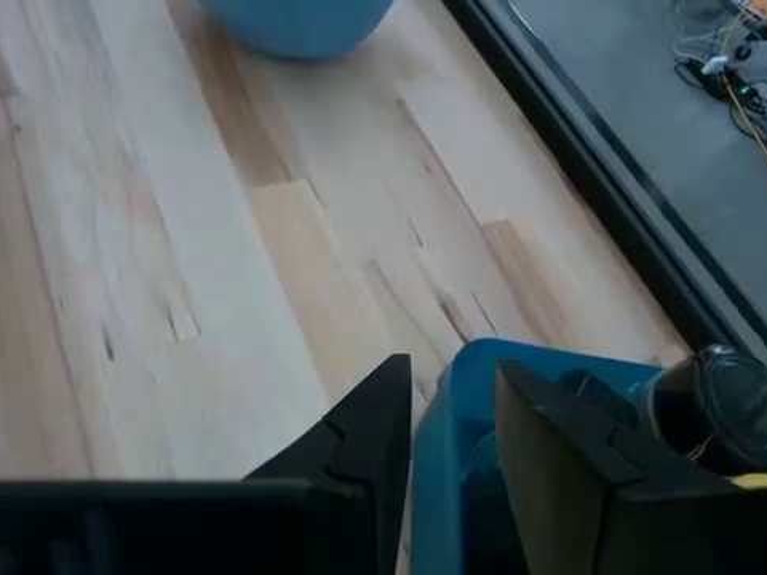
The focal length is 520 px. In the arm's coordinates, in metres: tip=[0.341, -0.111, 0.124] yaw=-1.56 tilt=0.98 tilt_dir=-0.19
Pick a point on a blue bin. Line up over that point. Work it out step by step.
Blue bin: pixel (435, 494)
Going straight down, the gripper lands at: (335, 510)
Error right in the picture: about 0.028 m
Error up in the picture: about -0.001 m
Picture right, in the arm's axes = (cos(yaw), sin(yaw)) = (cos(-1.56), sin(-1.56)) = (0.011, -1.000)
Picture up, in the arm's axes = (-sin(yaw), cos(yaw)) = (1.000, 0.011)
Move = error right * picture right + error up * picture up = 0.028 * (0.011, -1.000) + (-0.001) * (1.000, 0.011) = (-0.001, -0.028) m
New position = tip + move = (0.341, -0.111) + (-0.001, -0.028) = (0.340, -0.139) m
Length of the move = sqrt((-0.001)^2 + (-0.028)^2) = 0.028 m
Lined up before the move (within 0.02 m)? 0.028 >= 0.02, so no
